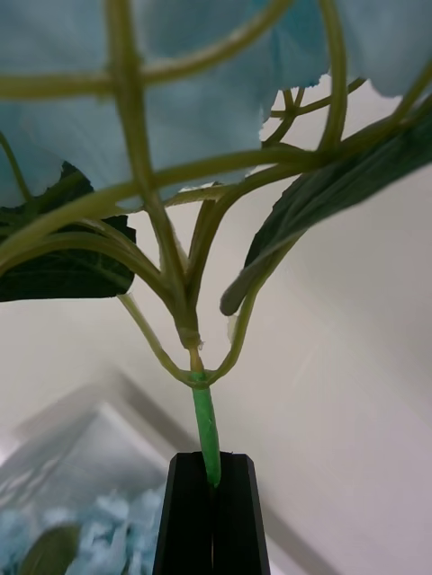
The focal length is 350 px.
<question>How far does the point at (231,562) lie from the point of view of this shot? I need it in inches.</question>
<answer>2.9</answer>
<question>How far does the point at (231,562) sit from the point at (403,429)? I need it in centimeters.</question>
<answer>30.6</answer>
